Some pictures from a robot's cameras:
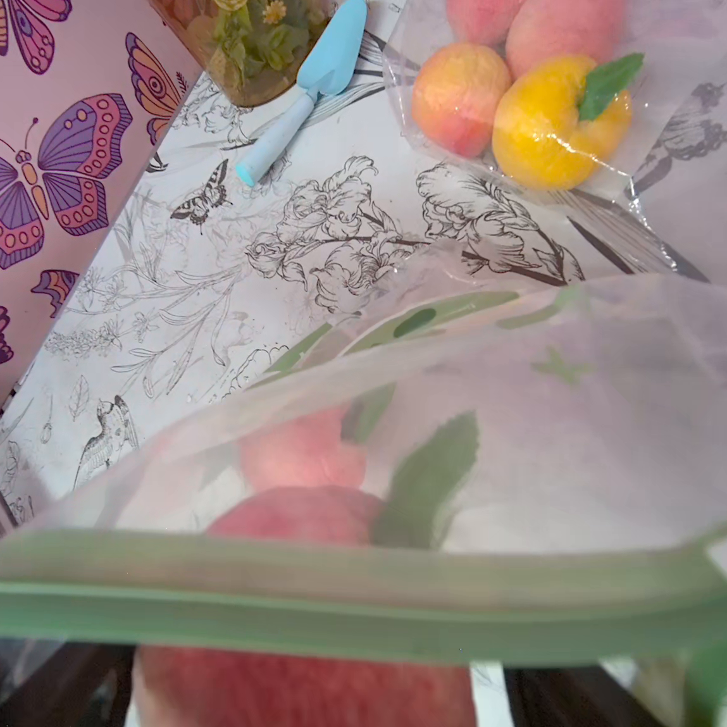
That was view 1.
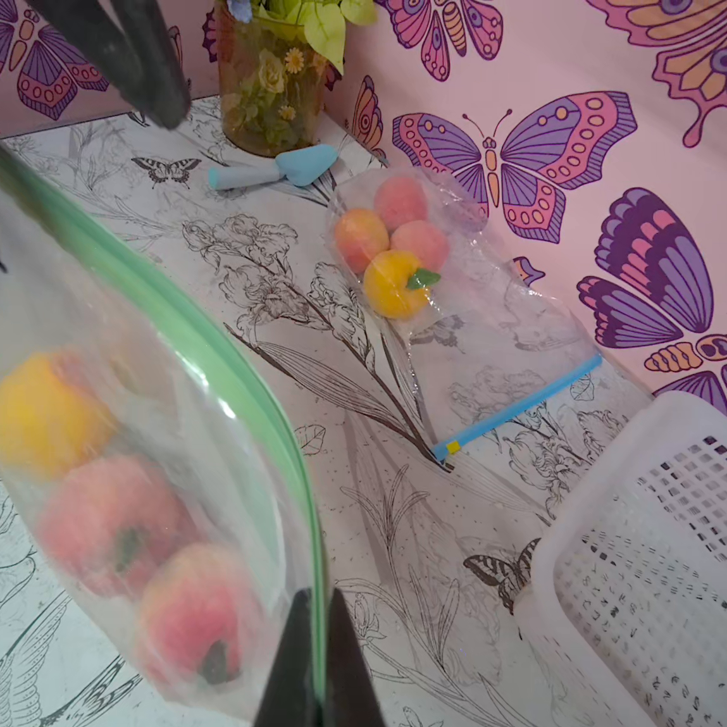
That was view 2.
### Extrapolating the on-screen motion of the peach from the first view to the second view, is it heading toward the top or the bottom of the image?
The bottom

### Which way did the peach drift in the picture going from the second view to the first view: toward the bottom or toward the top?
Toward the top

